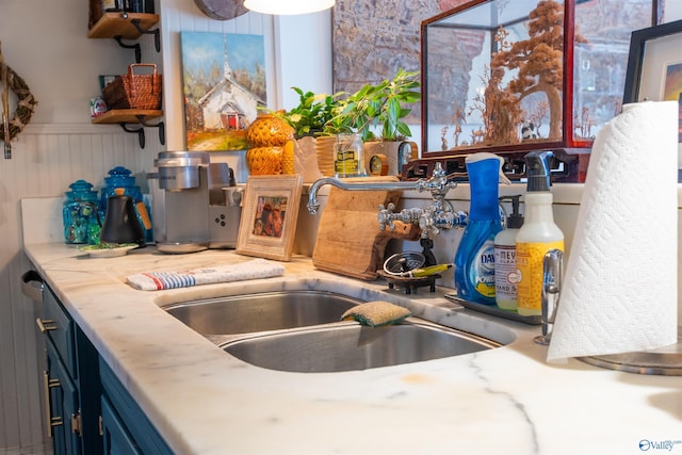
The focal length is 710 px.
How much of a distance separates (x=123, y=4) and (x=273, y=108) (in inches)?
25.4

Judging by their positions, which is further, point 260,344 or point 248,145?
point 248,145

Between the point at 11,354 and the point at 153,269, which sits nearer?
the point at 153,269

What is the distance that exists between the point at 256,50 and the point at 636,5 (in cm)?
176

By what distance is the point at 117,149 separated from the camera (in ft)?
10.0

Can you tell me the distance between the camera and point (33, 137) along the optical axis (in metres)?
2.90

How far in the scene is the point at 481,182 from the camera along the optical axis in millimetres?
1212

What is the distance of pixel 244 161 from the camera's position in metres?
2.71

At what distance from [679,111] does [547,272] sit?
32cm

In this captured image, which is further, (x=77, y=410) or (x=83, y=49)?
(x=83, y=49)

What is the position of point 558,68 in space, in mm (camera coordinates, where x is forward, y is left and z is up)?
(1137, -351, 256)

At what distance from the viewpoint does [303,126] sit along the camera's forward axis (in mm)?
2234

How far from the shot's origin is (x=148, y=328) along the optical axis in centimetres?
115

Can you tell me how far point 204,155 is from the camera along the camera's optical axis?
7.80ft

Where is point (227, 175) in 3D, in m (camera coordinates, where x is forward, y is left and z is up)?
(2.42, 0.39, 0.18)

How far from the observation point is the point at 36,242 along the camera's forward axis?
2908mm

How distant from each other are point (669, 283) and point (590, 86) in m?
0.41

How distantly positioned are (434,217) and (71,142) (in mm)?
2133

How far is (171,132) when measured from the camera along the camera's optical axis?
8.36 feet

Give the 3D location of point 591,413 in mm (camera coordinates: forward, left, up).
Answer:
(693, -247, -183)

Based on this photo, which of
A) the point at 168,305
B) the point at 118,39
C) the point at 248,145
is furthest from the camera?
the point at 118,39

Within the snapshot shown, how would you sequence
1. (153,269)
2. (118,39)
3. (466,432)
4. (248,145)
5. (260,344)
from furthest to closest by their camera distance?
(118,39) > (248,145) > (153,269) > (260,344) > (466,432)

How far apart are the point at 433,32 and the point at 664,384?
91 cm
